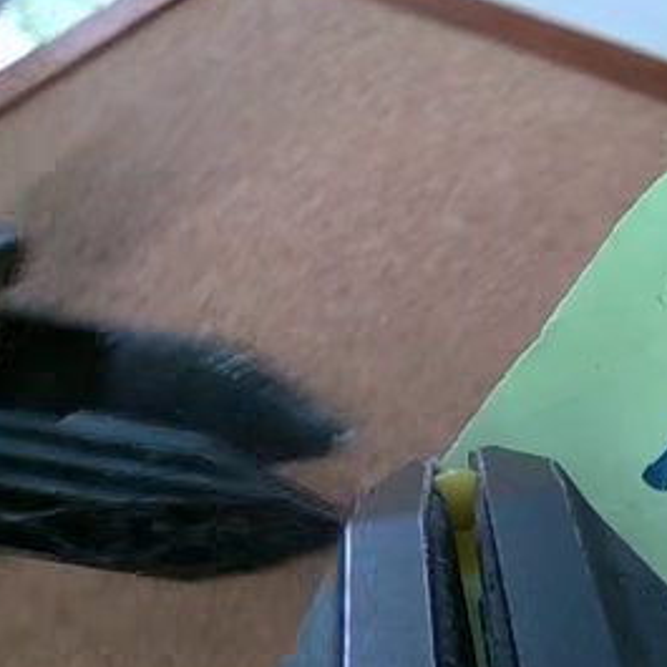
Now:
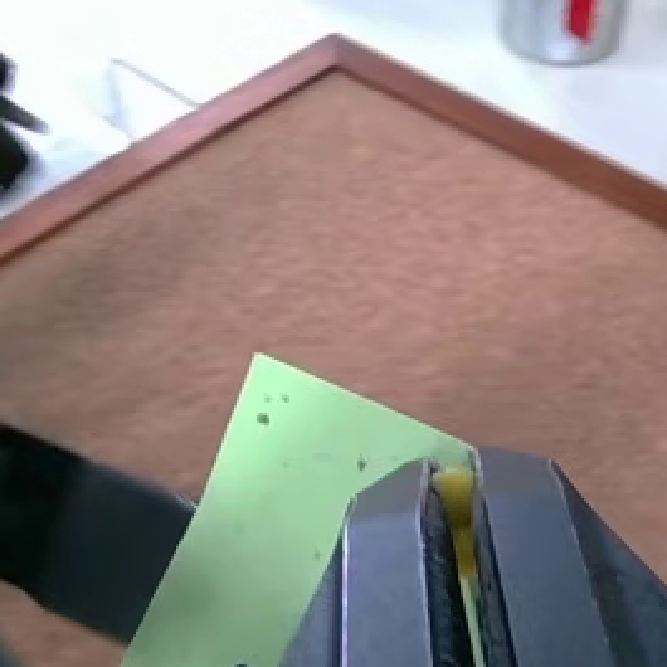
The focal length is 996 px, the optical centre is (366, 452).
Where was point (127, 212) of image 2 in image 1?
[38, 114]
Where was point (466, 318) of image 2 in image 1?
[413, 189]
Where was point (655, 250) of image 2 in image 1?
[610, 106]
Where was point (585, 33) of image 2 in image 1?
out of view
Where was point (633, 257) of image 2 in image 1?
[586, 115]
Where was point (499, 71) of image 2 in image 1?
out of view
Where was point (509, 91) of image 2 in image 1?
out of view
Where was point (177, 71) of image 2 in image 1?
out of view
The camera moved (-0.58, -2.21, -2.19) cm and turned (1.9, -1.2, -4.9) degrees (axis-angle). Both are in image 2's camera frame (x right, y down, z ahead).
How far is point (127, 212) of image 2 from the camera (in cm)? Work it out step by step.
Same point in image 1: (38, 114)
Lens distortion: small
Corrected for the turn = (38, 114) rotated by (-1.9, 1.2, 4.9) degrees = (92, 127)
Shift in y = 127 - 212 = -85 px
Pixels from centre = 127 - 452 = -325 px
Depth = (focal length * move down - pixels from centre * move ahead) / shift = (996 * (-2.21) - (-325) * (-2.19)) / (-85) = (-2201.16 - 711.75) / (-85) = -2912.91 / (-85) = 34.3 cm
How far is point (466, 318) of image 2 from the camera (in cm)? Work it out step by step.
Same point in image 1: (413, 189)
Lens distortion: small
Corrected for the turn = (413, 189) rotated by (-1.9, 1.2, 4.9) degrees = (454, 229)
Shift in y = 229 - 318 = -89 px
Pixels from centre = 229 - 452 = -223 px
Depth = (focal length * move down - pixels from centre * move ahead) / shift = (996 * (-2.21) - (-223) * (-2.19)) / (-89) = (-2201.16 - 488.37) / (-89) = -2689.53 / (-89) = 30.2 cm
